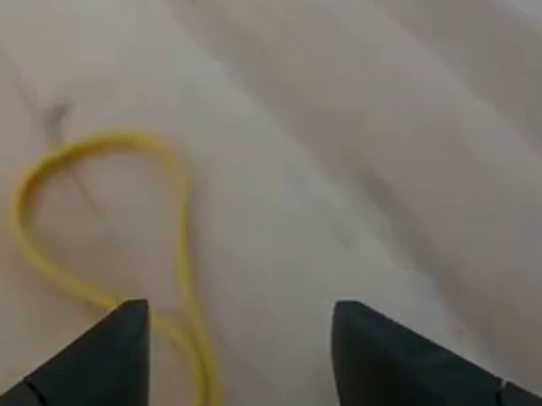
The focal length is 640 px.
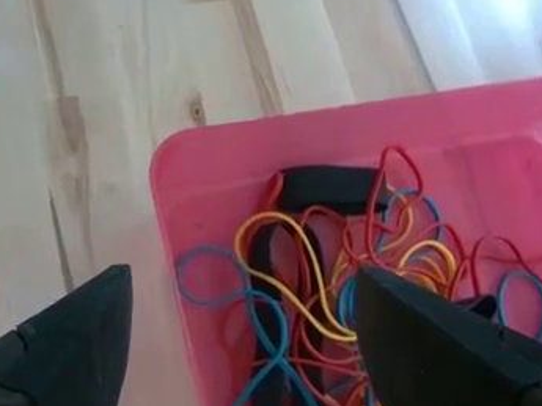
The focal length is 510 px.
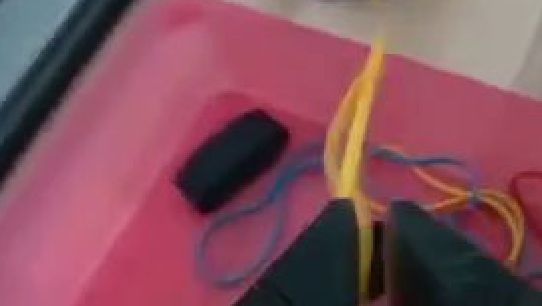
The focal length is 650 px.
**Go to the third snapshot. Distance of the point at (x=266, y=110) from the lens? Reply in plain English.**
The point at (x=266, y=110) lies at roughly 31.7 cm from the camera.

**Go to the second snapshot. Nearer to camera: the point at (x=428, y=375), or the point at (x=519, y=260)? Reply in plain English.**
Between the point at (x=428, y=375) and the point at (x=519, y=260), the one that comes first in depth is the point at (x=428, y=375).

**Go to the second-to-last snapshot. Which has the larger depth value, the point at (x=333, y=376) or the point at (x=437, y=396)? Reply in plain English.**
Of the point at (x=333, y=376) and the point at (x=437, y=396), the camera is farther from the point at (x=333, y=376).

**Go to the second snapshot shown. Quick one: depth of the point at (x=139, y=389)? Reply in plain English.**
In camera coordinates, the point at (x=139, y=389) has a depth of 23.4 cm.

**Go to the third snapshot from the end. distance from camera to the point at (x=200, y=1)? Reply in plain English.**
The z-distance from the camera to the point at (x=200, y=1) is 17.1 cm.

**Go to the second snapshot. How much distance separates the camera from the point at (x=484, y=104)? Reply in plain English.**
The range from the camera to the point at (x=484, y=104) is 27.1 cm.

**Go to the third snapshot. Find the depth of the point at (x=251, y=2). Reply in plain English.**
From the lens, the point at (x=251, y=2) is about 35.4 cm away.

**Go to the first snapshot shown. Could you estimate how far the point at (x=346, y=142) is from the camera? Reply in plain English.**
From where the picture was taken, the point at (x=346, y=142) is about 14.9 cm away.

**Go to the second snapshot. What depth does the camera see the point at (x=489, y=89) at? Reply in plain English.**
Looking through the camera, the point at (x=489, y=89) is about 25.5 cm away.

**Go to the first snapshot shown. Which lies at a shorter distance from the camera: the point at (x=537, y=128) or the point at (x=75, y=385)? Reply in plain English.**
The nearer to the camera, of the point at (x=537, y=128) and the point at (x=75, y=385), is the point at (x=75, y=385).

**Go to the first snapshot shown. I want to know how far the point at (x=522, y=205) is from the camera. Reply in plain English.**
The distance from the camera to the point at (x=522, y=205) is 14.3 cm.

